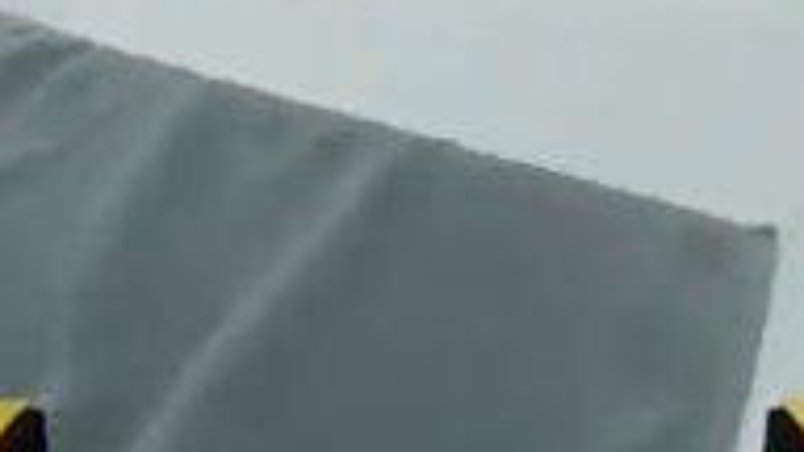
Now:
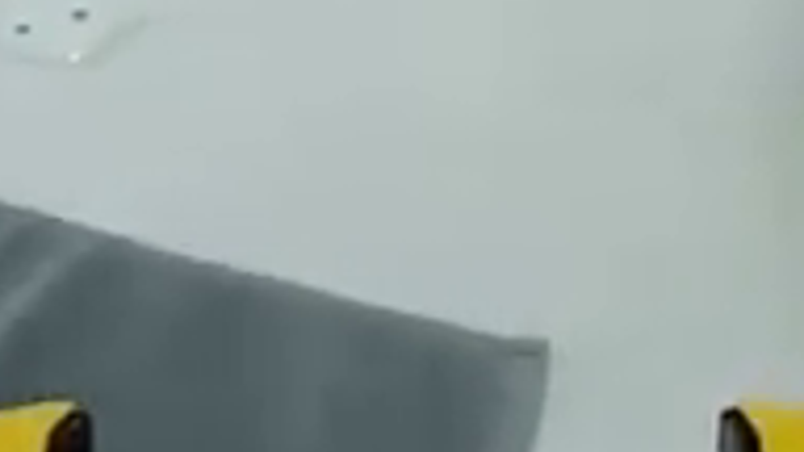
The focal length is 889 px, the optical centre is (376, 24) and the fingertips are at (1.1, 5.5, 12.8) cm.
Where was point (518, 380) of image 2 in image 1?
[755, 254]
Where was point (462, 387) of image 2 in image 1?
[711, 258]
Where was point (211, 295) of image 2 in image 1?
[512, 184]
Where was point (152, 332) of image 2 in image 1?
[471, 211]
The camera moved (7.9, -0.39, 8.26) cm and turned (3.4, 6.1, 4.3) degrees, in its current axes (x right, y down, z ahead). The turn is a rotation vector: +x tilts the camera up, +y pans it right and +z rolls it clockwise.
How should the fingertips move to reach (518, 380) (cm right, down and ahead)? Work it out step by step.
Same point in image 1: (755, 254)
Lens distortion: too large to triangulate
Estimated depth ~ 23.9 cm
Right of the camera ~ 4.1 cm
Down from the camera ~ 10.3 cm
From the fingertips = (right, down, depth) - fingertips = (4.1, 10.3, 23.9) - (1.1, 5.5, 12.8) = (3.0, 4.8, 11.1) cm
Between the fingers? no
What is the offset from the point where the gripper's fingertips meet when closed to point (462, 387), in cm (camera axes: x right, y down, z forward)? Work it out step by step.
Same point in image 1: (711, 258)
Lens distortion: too large to triangulate
Estimated depth ~ 23.9 cm
Right of the camera ~ 2.5 cm
Down from the camera ~ 10.4 cm
From the fingertips = (right, down, depth) - fingertips = (2.5, 10.4, 23.9) - (1.1, 5.5, 12.8) = (1.4, 4.9, 11.1) cm
Between the fingers? no
